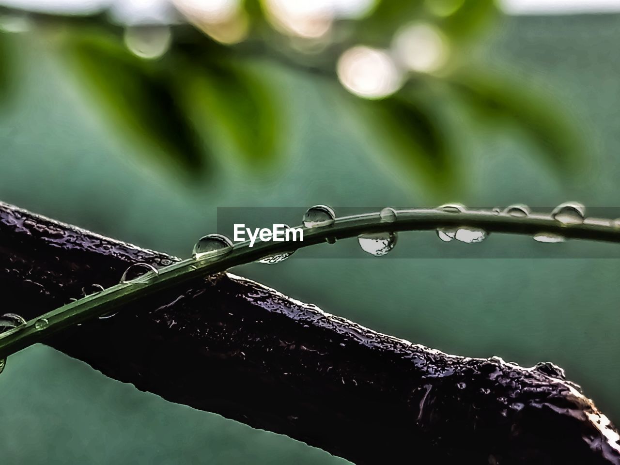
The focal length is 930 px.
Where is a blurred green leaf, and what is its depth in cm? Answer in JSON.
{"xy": [138, 101], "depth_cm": 11.1}
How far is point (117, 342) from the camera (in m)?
0.125
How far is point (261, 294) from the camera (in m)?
0.126
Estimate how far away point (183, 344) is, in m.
0.124
